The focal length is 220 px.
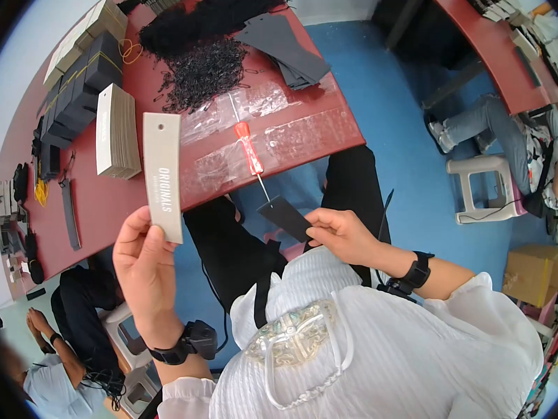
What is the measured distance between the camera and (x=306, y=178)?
0.924m

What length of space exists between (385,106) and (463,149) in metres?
0.534

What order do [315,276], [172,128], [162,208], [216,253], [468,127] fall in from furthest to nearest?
[468,127] > [216,253] > [315,276] > [162,208] > [172,128]

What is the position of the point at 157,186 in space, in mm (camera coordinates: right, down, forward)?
(-103, -19, 160)

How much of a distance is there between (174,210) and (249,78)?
185 millimetres

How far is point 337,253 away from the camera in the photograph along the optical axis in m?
0.273

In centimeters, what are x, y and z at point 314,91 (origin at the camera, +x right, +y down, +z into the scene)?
(4.2, -14.3, 22.9)

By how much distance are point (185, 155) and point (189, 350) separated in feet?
0.820

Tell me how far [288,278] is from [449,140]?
1055mm

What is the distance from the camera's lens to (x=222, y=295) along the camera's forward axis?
1.459 ft

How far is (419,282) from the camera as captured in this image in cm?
24.7

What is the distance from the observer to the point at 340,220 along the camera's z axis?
271 mm

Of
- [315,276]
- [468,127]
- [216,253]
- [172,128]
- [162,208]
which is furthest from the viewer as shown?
[468,127]

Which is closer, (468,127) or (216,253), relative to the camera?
(216,253)

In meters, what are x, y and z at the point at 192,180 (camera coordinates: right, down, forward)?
(-0.104, -0.035, 0.242)

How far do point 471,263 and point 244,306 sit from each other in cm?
126.1

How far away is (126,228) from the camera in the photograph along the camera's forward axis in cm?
17.3

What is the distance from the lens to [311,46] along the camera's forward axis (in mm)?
219

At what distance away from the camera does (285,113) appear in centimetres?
23.3

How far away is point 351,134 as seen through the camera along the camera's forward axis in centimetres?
22.9

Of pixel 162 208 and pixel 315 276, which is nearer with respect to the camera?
pixel 162 208

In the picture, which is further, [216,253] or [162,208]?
[216,253]

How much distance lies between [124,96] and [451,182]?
1.395 meters
